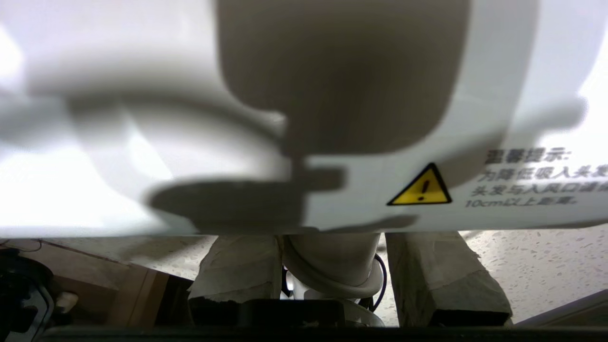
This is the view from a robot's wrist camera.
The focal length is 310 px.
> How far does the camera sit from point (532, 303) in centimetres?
approx. 23.4 centimeters
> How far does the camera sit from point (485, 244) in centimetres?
approx. 17.6 centimeters
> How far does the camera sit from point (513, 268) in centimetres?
approx. 19.7 centimeters
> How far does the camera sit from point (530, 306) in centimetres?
approx. 23.8 centimeters
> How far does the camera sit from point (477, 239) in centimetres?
approx. 17.4 centimeters
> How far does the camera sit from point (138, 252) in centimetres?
approx. 16.4 centimeters
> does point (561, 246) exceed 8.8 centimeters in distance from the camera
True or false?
true
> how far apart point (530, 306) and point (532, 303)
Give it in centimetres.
approx. 0.6 centimeters
